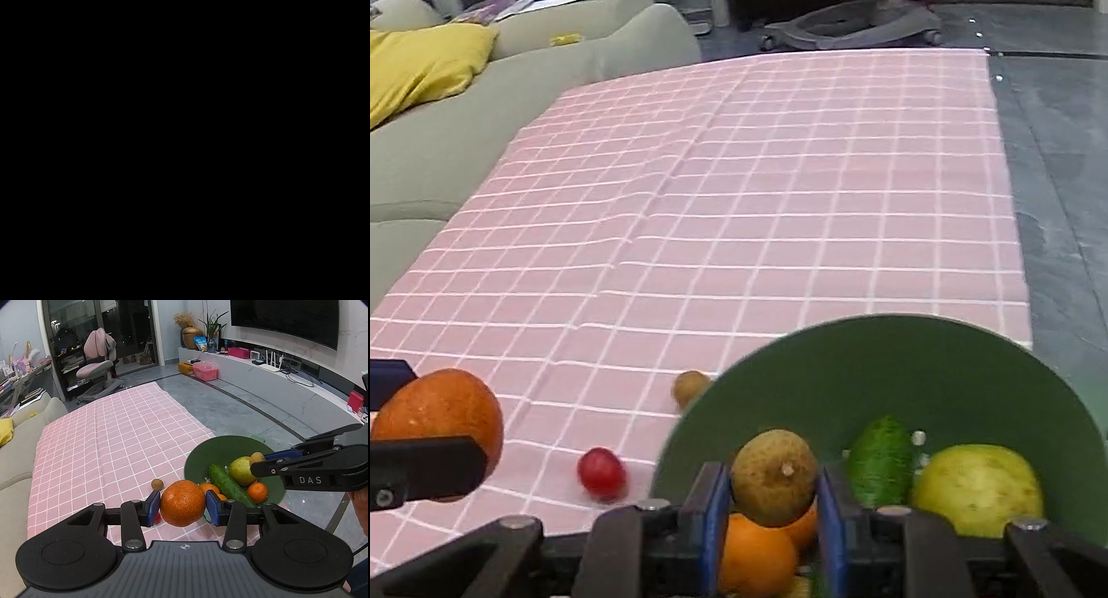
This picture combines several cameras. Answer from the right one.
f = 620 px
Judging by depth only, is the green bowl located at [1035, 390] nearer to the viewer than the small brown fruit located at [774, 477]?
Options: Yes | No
No
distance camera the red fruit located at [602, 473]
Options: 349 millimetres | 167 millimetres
349 millimetres
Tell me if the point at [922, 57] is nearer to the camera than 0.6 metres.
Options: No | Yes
No
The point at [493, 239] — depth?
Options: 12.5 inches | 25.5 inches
25.5 inches
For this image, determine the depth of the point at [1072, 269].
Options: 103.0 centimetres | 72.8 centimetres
103.0 centimetres
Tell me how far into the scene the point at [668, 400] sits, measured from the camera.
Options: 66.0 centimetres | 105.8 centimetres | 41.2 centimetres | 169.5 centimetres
41.2 centimetres
